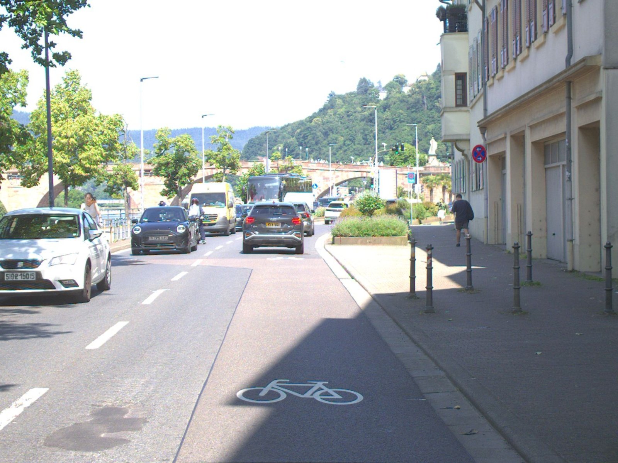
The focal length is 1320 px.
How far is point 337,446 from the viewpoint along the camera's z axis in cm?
821

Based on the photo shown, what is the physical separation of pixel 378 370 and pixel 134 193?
64.7 m

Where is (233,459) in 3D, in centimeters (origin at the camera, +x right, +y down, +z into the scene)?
(-44, 133, 776)

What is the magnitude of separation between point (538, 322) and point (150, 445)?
781cm

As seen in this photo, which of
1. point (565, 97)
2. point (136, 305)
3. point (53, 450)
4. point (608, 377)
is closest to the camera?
point (53, 450)

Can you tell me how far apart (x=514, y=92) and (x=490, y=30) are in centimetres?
667

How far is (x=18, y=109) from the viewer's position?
166 ft

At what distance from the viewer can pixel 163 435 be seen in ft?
28.1

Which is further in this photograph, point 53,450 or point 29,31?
point 29,31

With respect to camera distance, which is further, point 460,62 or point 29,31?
point 460,62

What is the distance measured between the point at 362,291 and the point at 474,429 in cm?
1231

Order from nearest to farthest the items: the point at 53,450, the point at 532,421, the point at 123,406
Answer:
the point at 53,450 → the point at 532,421 → the point at 123,406

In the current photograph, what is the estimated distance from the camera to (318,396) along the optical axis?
33.8 ft

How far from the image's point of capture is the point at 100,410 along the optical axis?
381 inches

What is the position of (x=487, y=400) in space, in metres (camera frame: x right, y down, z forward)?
(1.35, 1.27, 10.08)

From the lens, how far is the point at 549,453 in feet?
25.9

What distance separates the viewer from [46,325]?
15949 millimetres

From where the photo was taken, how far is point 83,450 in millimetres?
8102

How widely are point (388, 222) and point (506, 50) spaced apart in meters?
8.17

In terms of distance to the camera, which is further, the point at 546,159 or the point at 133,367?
the point at 546,159

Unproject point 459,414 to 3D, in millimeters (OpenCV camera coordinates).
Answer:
(1088, 1320, 9632)

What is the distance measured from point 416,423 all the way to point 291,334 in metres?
5.70

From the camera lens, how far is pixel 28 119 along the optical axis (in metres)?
50.9
